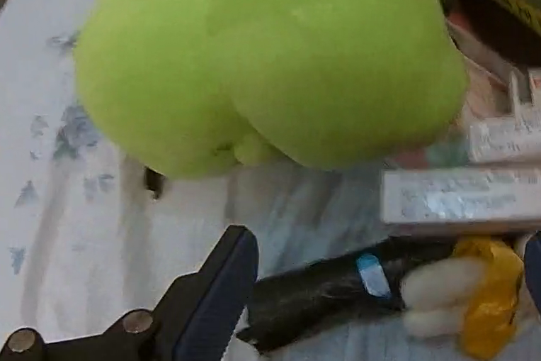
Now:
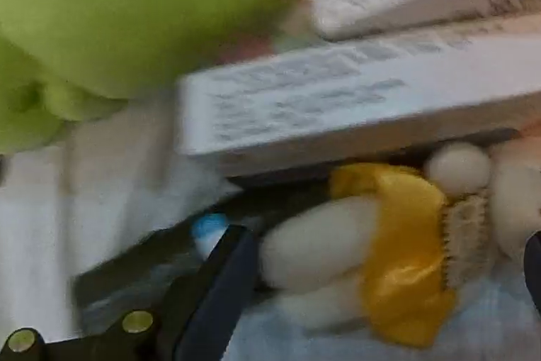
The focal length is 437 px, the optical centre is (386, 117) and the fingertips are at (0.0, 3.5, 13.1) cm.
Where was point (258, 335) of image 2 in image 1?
[379, 338]
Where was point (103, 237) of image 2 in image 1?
[269, 258]
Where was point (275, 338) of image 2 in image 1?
[389, 342]
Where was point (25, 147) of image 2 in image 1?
[193, 176]
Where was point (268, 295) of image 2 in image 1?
[399, 311]
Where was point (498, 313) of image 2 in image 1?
out of view
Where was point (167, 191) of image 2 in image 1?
[321, 230]
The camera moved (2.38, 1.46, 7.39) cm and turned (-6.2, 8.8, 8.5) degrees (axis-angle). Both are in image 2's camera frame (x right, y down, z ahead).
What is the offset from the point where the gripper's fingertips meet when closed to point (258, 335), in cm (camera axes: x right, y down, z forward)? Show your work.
In image 1: (379, 338)
Lens distortion: too large to triangulate
Estimated depth ≈ 13.7 cm
Right of the camera ≈ -4.6 cm
Down from the camera ≈ 7.7 cm
From the fingertips = (right, down, depth) − fingertips = (-4.6, 7.7, 13.7) − (0.0, 3.5, 13.1) = (-4.6, 4.2, 0.6) cm
Between the fingers? no
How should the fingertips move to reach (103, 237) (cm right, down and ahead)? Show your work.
In image 1: (269, 258)
Lens distortion: too large to triangulate
Estimated depth ≈ 14.9 cm
Right of the camera ≈ -11.8 cm
Down from the camera ≈ 5.0 cm
From the fingertips = (right, down, depth) − fingertips = (-11.8, 5.0, 14.9) − (0.0, 3.5, 13.1) = (-11.8, 1.5, 1.8) cm
Between the fingers? no
